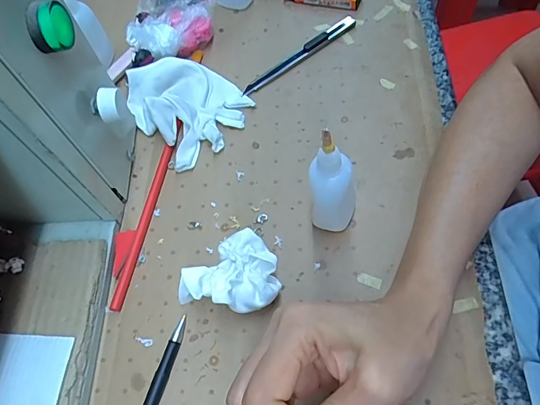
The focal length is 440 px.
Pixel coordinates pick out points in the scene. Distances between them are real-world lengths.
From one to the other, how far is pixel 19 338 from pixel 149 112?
20.2 centimetres

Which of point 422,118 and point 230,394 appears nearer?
point 230,394

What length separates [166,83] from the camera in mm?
415

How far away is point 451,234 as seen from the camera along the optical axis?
0.263 metres

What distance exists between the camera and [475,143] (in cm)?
29.6

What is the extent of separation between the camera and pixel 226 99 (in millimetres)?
408

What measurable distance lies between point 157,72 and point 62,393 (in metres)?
0.277

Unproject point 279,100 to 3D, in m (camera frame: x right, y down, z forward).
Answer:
(0.009, -0.094, 0.405)

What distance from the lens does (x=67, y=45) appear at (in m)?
0.272

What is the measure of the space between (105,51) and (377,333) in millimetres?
401

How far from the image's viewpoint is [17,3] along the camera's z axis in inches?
9.86

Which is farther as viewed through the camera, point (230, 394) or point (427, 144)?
point (427, 144)

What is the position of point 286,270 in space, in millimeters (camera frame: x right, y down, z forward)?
(12, 51, 325)

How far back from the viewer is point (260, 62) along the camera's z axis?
1.407 ft

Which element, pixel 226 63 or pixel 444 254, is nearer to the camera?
pixel 444 254

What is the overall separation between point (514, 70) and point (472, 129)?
0.202ft

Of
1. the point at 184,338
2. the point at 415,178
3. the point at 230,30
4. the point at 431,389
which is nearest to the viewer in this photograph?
the point at 431,389

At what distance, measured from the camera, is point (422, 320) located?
0.741 feet

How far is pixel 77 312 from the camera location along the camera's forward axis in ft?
1.023

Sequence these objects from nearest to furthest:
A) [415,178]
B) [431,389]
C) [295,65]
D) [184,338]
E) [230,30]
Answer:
[431,389]
[184,338]
[415,178]
[295,65]
[230,30]

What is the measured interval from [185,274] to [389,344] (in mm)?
151

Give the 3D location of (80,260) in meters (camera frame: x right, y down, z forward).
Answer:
(-0.143, 0.044, 0.333)

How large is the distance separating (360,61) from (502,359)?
0.279 meters
